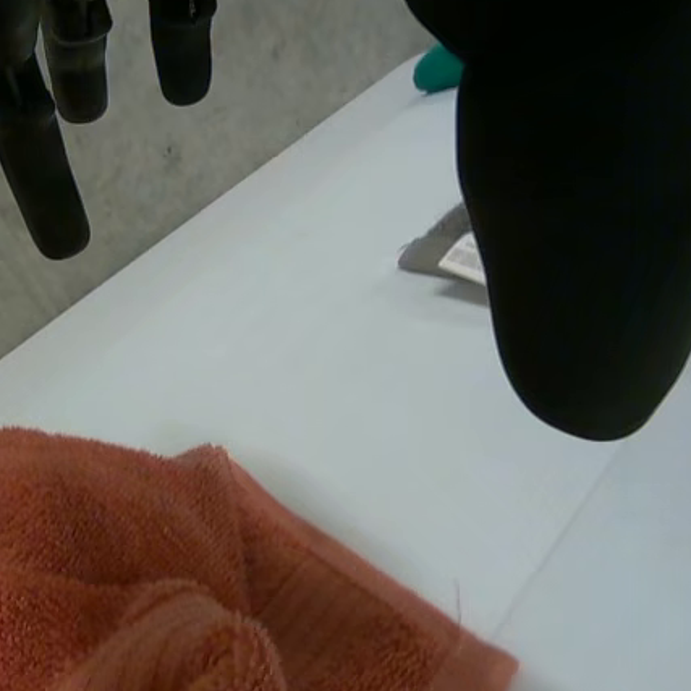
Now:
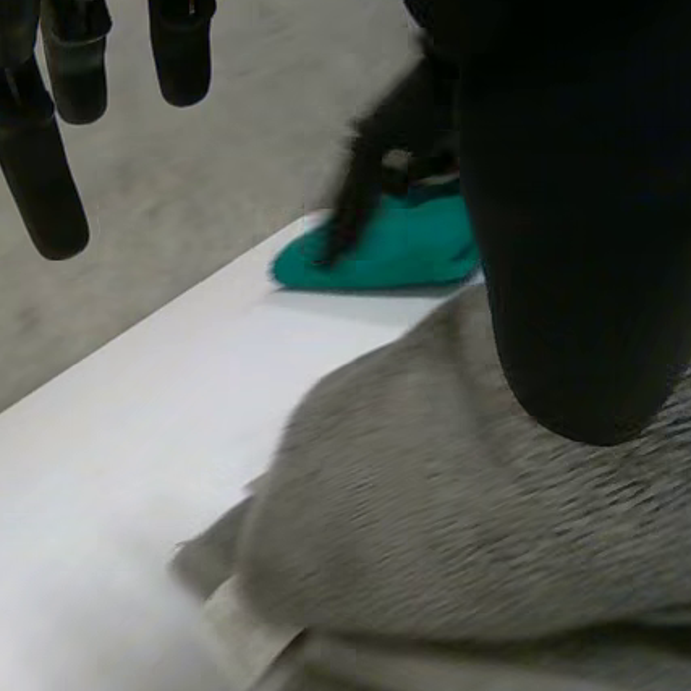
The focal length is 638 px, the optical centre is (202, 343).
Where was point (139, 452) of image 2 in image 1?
[340, 214]
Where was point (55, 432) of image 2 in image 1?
[230, 235]
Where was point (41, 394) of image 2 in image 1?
[191, 225]
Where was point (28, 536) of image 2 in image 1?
[253, 285]
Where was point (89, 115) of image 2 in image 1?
on the gripper
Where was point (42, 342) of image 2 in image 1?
[185, 179]
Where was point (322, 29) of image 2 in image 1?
out of view
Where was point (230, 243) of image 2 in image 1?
[346, 85]
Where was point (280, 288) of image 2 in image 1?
[424, 97]
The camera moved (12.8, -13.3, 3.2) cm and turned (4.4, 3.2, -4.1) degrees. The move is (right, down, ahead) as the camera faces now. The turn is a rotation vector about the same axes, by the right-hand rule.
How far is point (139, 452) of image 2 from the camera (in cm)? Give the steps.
In image 1: (340, 214)
Lens distortion: small
With the camera's turn undone = (340, 214) rotated by (-4.4, -3.2, 4.1) degrees = (309, 274)
Disparity in y = 274 - 452 = -178 px
Pixels from centre = 274 - 343 = -69 px
Depth = (focal length × move down - pixels from centre × move ahead) / disparity = (638 × (-13.3) - (-69) × 3.2) / (-178) = (-8485.4 - (-220.8)) / (-178) = -8264.6 / (-178) = 46.4 cm
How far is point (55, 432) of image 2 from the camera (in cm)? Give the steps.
In image 1: (230, 235)
Lens distortion: small
With the camera's turn undone = (230, 235) rotated by (-4.4, -3.2, 4.1) degrees = (200, 286)
Disparity in y = 286 - 432 = -146 px
Pixels from centre = 286 - 343 = -57 px
Depth = (focal length × move down - pixels from centre × move ahead) / disparity = (638 × (-13.3) - (-57) × 3.2) / (-146) = (-8485.4 - (-182.4)) / (-146) = -8303 / (-146) = 56.9 cm
